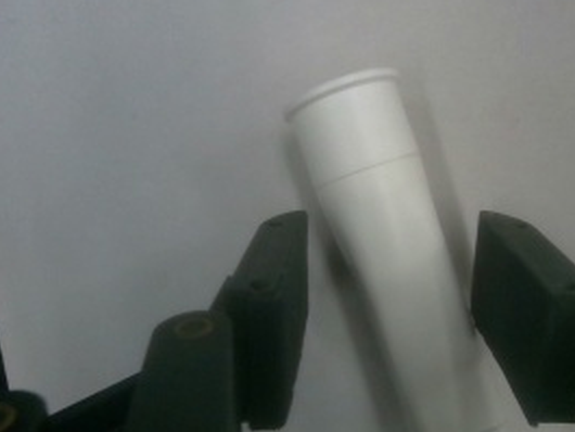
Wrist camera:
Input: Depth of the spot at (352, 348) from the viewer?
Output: About 4.6in.
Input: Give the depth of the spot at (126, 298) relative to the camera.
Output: Its depth is about 4.9in.
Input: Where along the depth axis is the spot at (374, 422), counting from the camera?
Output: I'd estimate 4.6in.
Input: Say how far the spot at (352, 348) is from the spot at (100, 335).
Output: Around 2.5in.
